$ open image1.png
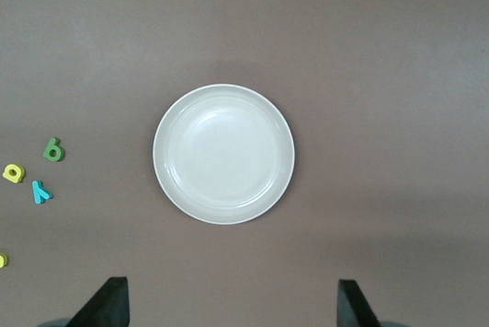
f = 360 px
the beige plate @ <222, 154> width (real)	8 inches.
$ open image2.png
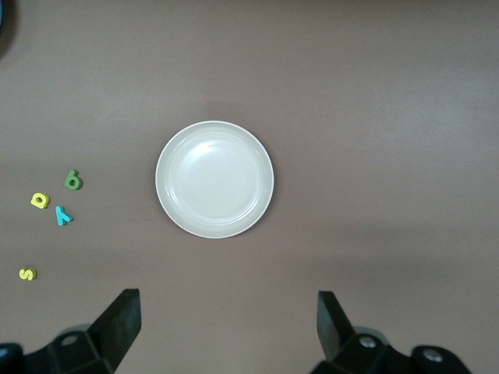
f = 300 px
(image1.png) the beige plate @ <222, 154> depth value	20 inches.
